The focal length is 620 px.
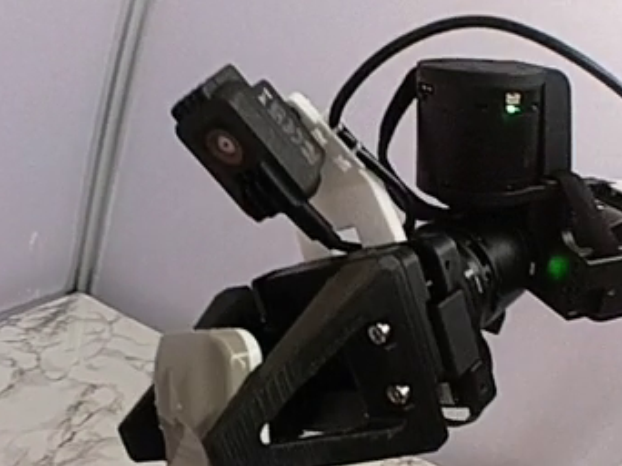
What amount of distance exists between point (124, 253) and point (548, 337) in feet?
1.984

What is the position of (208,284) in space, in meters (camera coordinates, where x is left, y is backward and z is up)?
(0.144, -0.851, -0.072)

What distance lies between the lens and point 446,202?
26.7cm

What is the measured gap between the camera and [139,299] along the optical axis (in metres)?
0.891

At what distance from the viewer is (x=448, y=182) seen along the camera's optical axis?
0.859 ft

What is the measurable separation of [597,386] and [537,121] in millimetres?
541

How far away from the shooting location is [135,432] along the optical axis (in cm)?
20.1

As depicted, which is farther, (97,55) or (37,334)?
(97,55)

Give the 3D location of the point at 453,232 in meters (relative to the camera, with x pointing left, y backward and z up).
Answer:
(-0.062, -0.262, 0.001)

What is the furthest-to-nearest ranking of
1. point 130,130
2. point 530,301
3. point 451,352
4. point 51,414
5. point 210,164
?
point 130,130 → point 530,301 → point 51,414 → point 210,164 → point 451,352

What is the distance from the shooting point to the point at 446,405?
0.202 m

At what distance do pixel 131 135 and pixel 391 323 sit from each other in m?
0.747

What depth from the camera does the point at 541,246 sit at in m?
0.288

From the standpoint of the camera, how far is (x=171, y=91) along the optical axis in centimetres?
82.4

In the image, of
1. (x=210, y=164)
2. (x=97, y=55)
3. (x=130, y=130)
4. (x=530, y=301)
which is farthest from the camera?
(x=130, y=130)

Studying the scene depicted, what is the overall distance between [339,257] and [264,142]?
48 millimetres

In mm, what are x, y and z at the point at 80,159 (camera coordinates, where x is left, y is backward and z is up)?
(323, -827, 109)

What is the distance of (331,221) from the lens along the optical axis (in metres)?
0.229

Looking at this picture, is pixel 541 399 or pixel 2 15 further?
pixel 541 399

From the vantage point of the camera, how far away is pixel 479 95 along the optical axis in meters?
0.245

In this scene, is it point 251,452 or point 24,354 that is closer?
point 251,452

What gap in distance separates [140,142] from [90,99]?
0.322 ft

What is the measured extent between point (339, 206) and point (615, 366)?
586 millimetres
